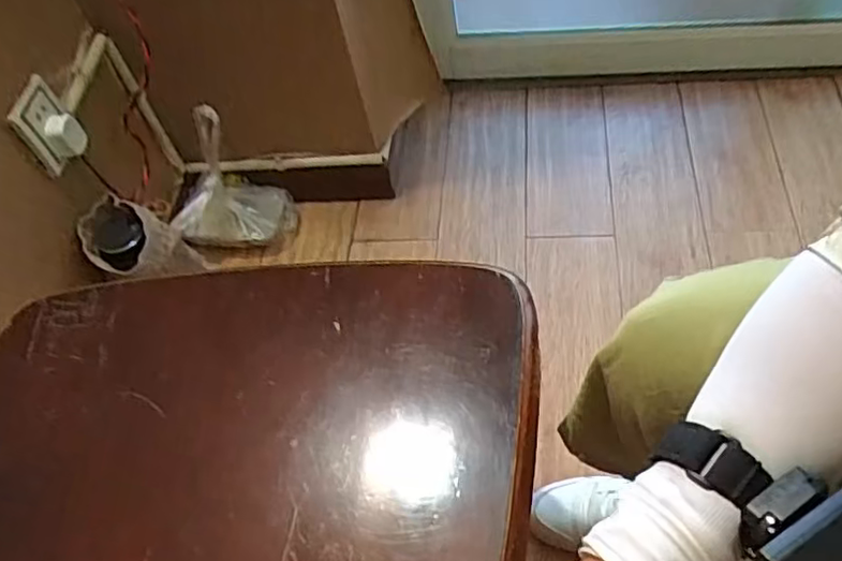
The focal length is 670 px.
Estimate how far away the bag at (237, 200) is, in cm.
100.9
